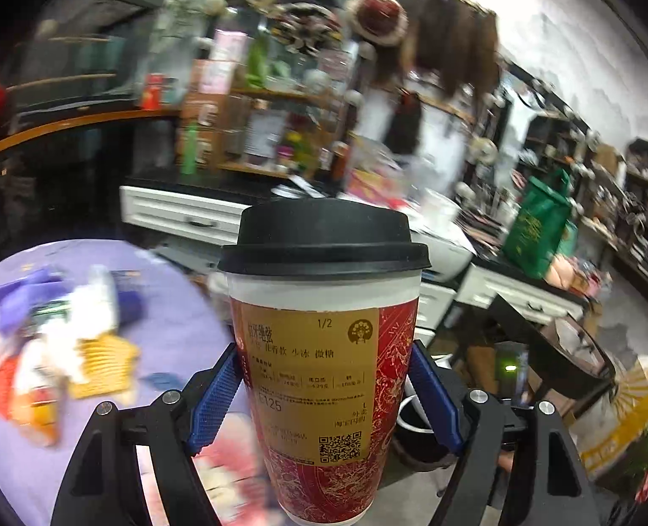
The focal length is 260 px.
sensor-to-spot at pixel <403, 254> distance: 7.7 centimetres
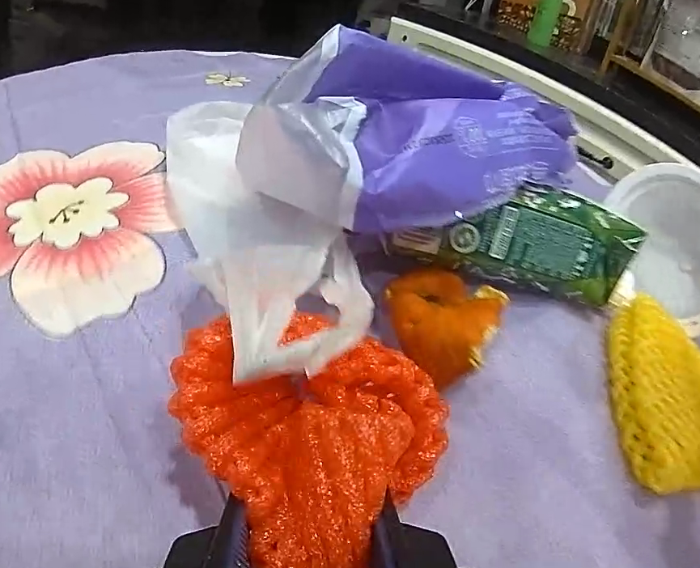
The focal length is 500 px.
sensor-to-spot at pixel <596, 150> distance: 68.1 centimetres
